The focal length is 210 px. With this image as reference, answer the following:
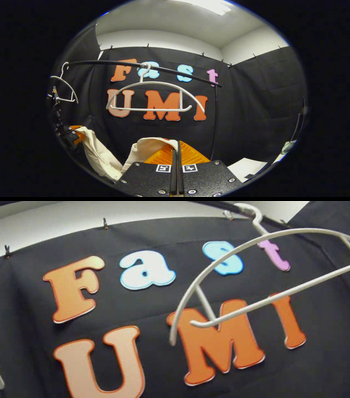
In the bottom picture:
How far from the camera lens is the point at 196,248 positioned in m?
1.06

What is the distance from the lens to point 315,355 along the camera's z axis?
73.9cm

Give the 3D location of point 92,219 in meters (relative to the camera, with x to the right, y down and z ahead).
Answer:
(-0.670, -0.839, 1.591)

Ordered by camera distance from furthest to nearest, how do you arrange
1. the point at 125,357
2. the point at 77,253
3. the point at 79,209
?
the point at 79,209 → the point at 77,253 → the point at 125,357

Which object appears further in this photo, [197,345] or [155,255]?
[155,255]

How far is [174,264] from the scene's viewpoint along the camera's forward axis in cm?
97.9

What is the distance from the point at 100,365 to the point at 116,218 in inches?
60.60

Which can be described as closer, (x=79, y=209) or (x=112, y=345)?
(x=112, y=345)

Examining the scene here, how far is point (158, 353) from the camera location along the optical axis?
0.72 meters

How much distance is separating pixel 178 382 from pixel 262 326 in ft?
1.40

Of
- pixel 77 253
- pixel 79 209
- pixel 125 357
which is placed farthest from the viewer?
pixel 79 209

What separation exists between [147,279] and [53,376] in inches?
23.83

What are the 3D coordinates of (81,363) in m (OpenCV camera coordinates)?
(-0.344, 0.257, 0.669)

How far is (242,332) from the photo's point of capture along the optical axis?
77.1cm

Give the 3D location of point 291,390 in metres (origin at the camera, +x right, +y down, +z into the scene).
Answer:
(0.497, 0.375, 0.674)

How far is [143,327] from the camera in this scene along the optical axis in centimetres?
76.6

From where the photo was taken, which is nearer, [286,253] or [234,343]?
[234,343]

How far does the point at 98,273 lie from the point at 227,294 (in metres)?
0.58

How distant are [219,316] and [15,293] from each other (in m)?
0.95

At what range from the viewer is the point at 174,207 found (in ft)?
6.49

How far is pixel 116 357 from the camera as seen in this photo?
2.311ft

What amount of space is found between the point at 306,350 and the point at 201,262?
2.189 feet

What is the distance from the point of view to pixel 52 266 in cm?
88.5
